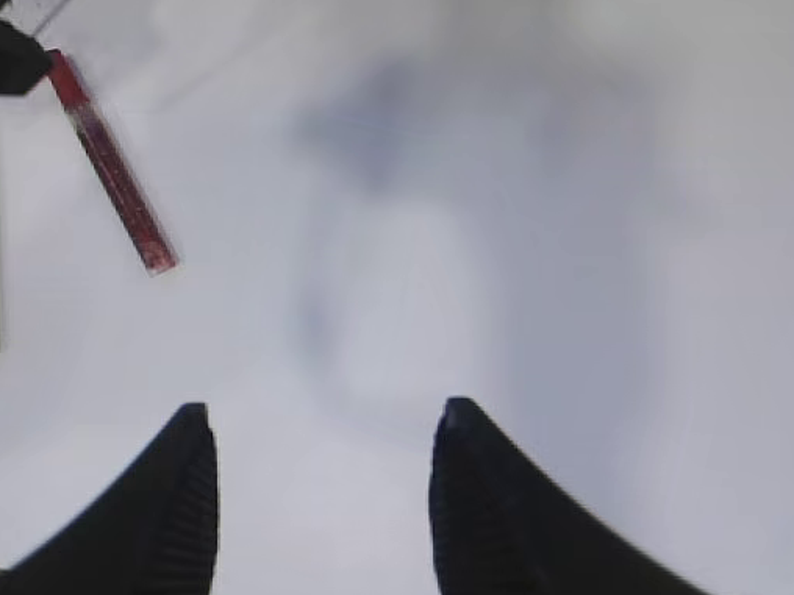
**Question:** Imagine wiping the image blank with a sideways stroke beginning at the right border. Does the red glitter glue tube vanish ahead of the centre point?
**Answer:** no

**Question:** A person stands in front of the camera, facing it. Which of their hands, left or right, is nearer to the red glitter glue tube?
**Answer:** right

